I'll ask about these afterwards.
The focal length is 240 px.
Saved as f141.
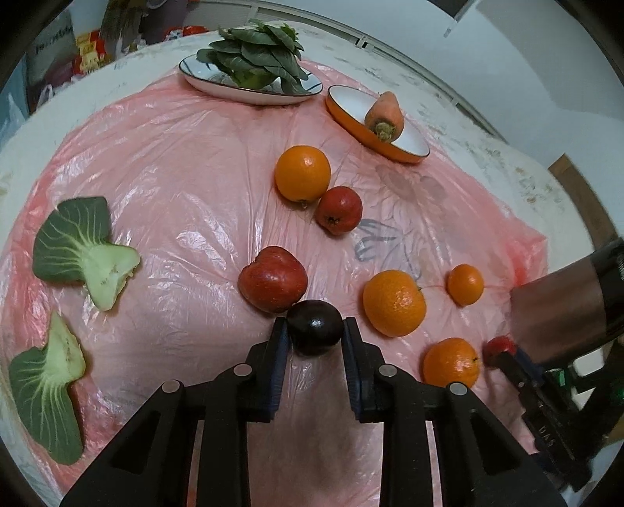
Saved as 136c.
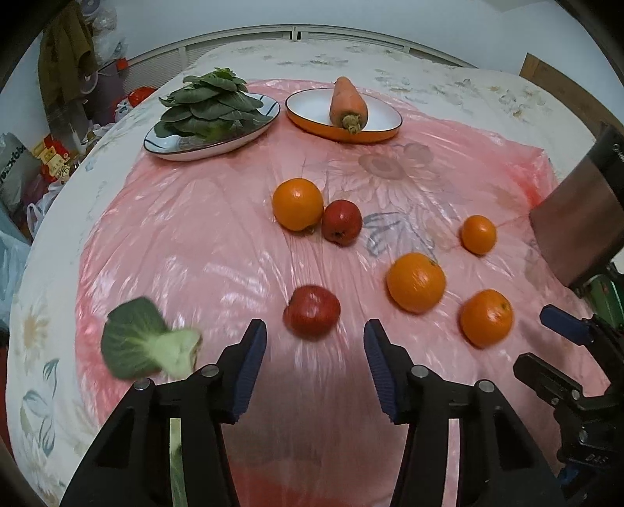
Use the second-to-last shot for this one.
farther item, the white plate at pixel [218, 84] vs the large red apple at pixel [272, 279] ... The white plate
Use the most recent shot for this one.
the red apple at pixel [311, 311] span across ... 0.031 m
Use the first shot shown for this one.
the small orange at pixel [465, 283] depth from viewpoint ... 0.180 m
